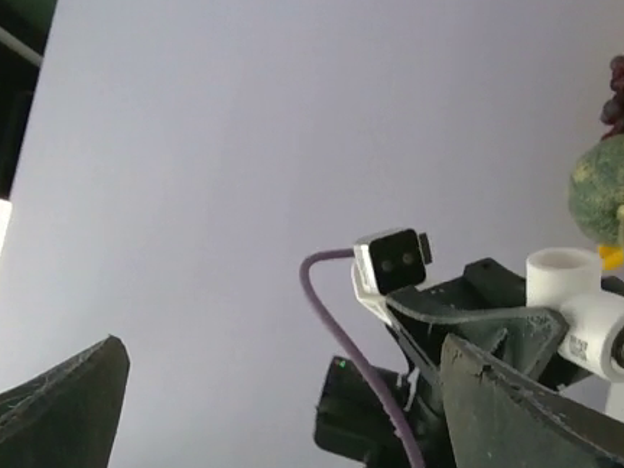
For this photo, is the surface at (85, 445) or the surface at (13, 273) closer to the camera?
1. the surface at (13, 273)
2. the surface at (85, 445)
2. the surface at (85, 445)
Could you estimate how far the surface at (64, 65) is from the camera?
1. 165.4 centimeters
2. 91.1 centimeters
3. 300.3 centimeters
2. 91.1 centimeters
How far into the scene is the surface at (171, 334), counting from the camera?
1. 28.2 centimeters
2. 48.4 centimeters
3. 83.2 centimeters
3. 83.2 centimeters
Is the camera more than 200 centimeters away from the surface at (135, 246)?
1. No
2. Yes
1. No
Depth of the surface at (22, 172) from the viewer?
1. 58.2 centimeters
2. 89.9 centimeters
2. 89.9 centimeters
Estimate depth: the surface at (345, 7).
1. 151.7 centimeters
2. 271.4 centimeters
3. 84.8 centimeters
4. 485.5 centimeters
3. 84.8 centimeters
